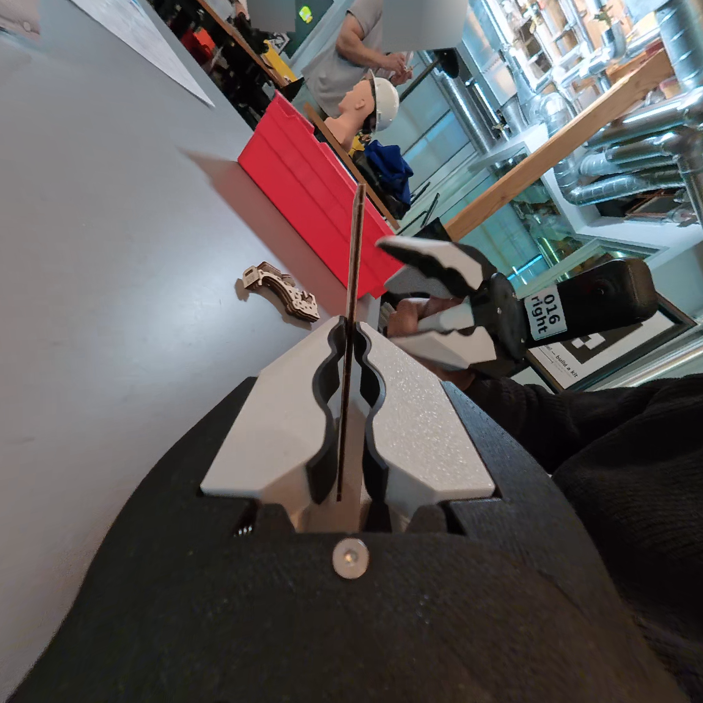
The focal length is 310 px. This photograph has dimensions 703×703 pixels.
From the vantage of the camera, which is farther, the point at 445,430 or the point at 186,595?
the point at 445,430

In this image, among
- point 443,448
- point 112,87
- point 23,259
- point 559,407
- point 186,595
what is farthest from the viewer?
point 559,407

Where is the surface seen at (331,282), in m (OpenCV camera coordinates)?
(-0.030, -0.106, 0.465)

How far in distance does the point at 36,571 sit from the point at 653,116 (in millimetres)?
3267

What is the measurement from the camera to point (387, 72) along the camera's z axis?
5.996 ft

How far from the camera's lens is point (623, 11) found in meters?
2.05

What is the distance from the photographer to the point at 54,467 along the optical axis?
0.10 metres

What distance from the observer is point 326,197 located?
0.44m

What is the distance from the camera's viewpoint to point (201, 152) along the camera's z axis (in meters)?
0.36

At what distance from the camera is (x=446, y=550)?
2.02 inches

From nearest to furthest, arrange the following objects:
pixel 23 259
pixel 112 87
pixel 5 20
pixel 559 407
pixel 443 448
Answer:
1. pixel 443 448
2. pixel 23 259
3. pixel 5 20
4. pixel 112 87
5. pixel 559 407

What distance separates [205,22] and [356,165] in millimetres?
1806

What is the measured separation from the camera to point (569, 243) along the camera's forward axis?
14.580ft

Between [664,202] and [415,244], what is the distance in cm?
437.8

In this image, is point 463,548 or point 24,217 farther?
point 24,217

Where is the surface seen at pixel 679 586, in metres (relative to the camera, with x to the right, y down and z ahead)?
(0.215, 0.153, 0.197)

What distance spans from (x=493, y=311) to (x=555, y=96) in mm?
4372

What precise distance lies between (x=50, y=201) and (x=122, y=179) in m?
0.07

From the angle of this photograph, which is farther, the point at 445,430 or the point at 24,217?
the point at 24,217

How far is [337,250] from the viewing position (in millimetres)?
473

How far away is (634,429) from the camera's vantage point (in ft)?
1.00

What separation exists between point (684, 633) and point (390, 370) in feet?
0.86

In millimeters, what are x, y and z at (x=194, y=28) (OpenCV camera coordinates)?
(-1460, -3020, 2859)
